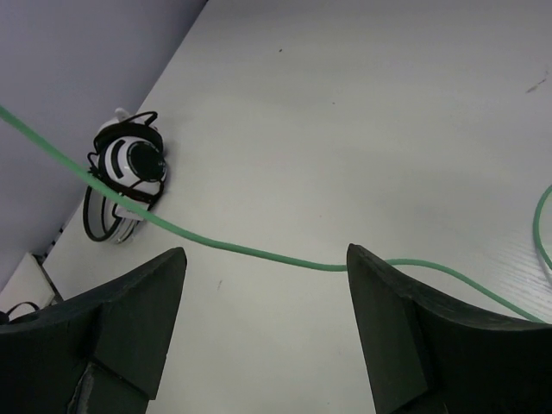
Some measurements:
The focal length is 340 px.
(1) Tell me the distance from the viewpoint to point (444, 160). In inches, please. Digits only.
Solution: 12.6
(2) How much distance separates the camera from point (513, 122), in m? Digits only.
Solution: 0.301
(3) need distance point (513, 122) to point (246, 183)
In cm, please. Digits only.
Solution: 29.6
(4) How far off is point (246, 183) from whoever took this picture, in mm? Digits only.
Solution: 450
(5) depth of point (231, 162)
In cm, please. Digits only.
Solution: 48.0
